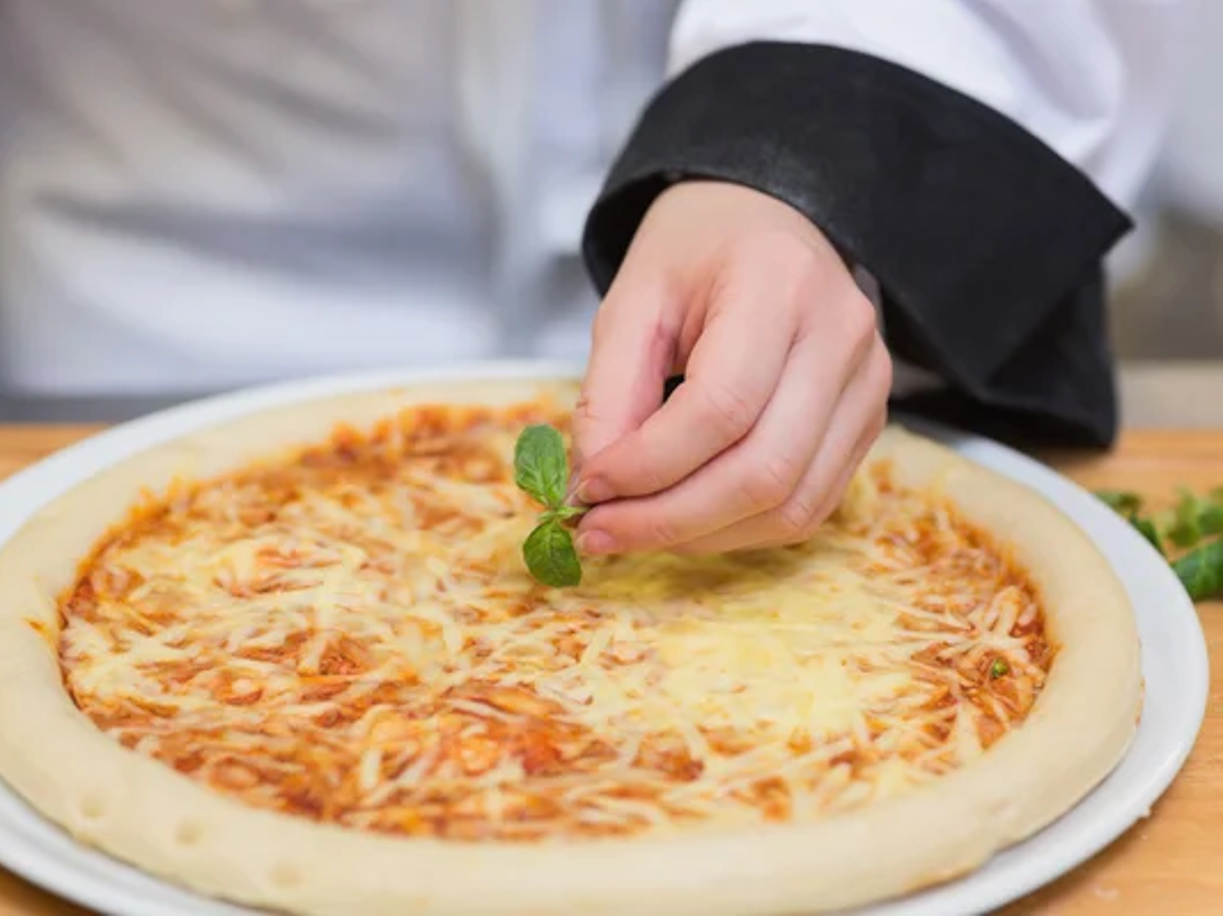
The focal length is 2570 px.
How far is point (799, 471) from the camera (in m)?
0.654
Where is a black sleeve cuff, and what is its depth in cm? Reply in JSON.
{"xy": [905, 221], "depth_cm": 74.6}
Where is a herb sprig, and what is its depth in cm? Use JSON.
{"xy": [556, 501], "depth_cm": 67.3}
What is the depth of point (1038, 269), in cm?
77.6
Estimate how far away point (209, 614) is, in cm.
66.8
